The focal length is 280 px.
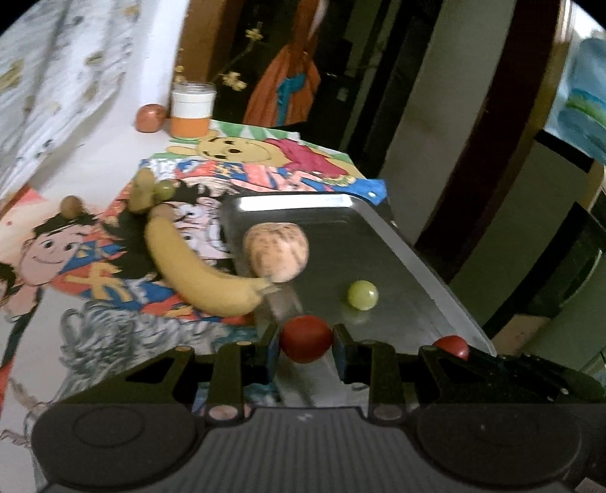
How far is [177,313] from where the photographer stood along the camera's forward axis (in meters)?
0.19

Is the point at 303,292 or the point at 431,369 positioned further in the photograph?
the point at 303,292

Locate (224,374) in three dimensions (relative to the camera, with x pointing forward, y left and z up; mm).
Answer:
(80, 25, -35)

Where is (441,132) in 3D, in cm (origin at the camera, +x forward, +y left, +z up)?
(110.6, -63.7, 61.2)

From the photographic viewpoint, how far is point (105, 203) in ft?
0.86

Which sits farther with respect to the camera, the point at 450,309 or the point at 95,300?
the point at 450,309

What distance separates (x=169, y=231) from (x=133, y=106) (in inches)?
17.57

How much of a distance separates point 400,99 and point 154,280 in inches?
89.81

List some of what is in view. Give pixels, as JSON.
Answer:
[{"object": "tomato", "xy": [306, 338]}]

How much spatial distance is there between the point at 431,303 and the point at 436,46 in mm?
1623

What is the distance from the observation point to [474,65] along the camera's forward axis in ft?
2.73

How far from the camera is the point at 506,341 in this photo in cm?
69.4

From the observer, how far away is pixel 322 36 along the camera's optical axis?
3.098 feet

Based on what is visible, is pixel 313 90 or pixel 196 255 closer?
pixel 196 255

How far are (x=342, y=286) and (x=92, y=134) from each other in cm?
46.3

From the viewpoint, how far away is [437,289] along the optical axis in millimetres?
276

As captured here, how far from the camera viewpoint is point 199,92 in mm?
416

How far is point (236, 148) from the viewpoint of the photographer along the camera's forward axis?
0.48 meters
